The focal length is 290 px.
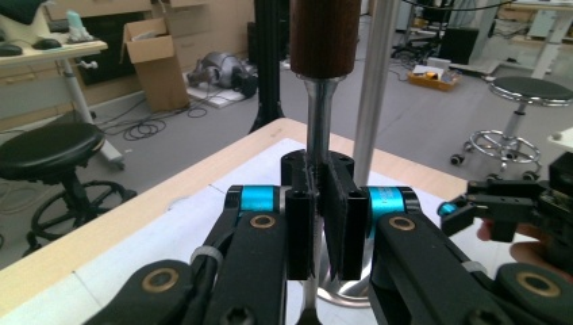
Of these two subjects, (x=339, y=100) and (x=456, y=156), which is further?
(x=339, y=100)

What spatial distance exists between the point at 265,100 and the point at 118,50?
62.49 inches

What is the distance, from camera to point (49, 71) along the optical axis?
1.657m

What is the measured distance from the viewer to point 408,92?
2529mm

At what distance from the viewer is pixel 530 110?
224.6 centimetres

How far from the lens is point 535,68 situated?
2.739 metres

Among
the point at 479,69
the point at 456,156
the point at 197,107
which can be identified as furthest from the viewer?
the point at 479,69

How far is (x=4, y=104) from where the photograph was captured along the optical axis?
4.823 feet

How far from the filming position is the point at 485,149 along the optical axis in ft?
5.495

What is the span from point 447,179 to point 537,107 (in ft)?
8.143

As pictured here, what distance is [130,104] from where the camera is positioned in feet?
7.447

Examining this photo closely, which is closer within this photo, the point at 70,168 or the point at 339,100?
the point at 70,168

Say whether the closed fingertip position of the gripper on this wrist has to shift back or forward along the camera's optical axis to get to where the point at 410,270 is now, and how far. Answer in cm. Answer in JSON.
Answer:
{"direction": "back", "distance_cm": 5.9}

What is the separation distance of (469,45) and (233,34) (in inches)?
93.17

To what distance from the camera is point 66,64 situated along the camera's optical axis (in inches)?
59.21

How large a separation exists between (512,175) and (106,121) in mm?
2537

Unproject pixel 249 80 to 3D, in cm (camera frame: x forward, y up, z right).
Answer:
(231.4, 64.6, -29.5)

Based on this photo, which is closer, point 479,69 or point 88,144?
point 88,144

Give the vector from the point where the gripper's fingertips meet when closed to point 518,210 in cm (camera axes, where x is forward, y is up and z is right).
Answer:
(13.3, -3.3, 18.7)

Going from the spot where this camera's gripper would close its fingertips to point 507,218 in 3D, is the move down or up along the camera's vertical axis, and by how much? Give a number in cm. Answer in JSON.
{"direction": "down", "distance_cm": 4.1}

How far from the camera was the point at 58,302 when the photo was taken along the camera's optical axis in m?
0.302

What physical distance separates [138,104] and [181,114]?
429 mm

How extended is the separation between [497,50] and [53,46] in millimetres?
4255

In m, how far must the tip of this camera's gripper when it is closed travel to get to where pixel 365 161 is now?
0.189

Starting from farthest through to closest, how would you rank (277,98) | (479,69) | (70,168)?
(479,69) > (277,98) > (70,168)

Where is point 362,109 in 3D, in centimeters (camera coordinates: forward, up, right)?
(25.4, 4.6, 6.6)

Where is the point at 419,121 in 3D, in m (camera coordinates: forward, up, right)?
(2.078, 0.294, 0.943)
